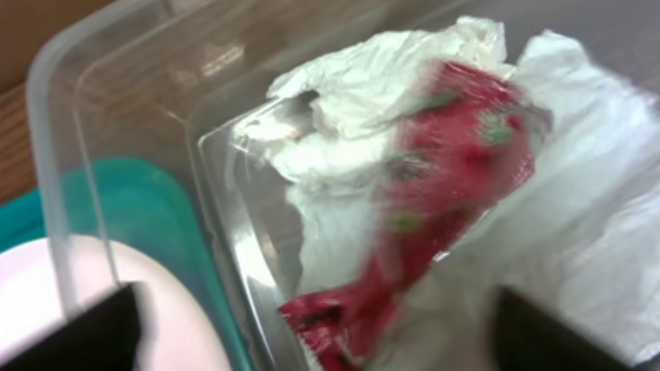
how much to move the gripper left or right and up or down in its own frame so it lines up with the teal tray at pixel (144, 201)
8.5 centimeters to the left and 5.0 centimeters down
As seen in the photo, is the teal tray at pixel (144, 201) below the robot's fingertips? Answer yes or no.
No
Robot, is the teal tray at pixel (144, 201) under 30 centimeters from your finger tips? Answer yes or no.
Yes
